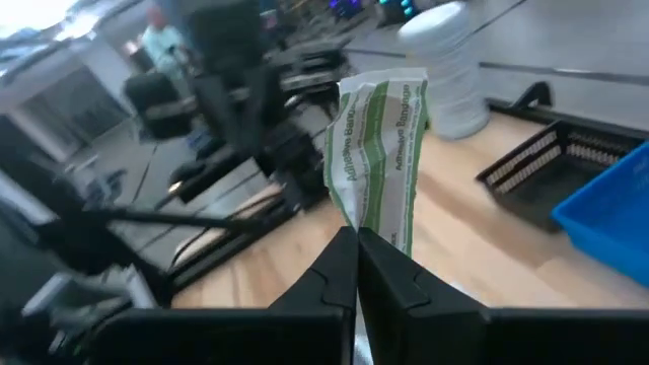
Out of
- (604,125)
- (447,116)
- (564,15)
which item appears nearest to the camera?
(604,125)

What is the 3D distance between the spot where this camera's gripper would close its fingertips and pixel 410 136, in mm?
40

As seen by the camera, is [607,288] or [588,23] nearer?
[607,288]

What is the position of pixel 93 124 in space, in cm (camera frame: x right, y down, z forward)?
(-225.0, -56.9, 315.9)

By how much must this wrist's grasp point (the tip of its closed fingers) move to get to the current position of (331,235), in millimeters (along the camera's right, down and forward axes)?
(0, 74, 463)

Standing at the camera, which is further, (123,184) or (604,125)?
(123,184)

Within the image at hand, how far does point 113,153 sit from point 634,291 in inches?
143.32

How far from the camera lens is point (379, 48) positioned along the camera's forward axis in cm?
377.9

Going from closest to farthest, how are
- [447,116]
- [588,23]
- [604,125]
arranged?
[604,125] < [447,116] < [588,23]

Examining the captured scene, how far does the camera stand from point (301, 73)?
1.001ft

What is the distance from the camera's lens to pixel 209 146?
3.313ft

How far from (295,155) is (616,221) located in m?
0.474

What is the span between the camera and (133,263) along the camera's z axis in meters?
0.588

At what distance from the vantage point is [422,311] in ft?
0.183

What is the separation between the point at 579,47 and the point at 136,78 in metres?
2.958

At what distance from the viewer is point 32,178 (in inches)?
18.61

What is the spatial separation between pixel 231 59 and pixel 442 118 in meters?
0.433

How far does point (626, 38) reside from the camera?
2.131 metres

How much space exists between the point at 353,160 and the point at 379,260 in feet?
0.135

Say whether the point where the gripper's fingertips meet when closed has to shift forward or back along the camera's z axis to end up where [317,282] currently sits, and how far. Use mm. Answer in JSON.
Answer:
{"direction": "back", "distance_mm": 41}

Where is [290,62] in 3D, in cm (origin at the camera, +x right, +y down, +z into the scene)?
(-3.2, -11.0, 29.9)

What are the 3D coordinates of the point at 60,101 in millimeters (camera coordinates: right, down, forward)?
(-2448, -746, 3000)

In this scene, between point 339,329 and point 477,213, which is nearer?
point 339,329

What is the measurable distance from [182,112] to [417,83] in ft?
0.816

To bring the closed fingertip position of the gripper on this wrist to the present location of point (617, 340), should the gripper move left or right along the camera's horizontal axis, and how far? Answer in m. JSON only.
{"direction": "right", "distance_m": 0.021}

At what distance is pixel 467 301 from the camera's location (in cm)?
6.0

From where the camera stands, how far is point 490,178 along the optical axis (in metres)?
0.444
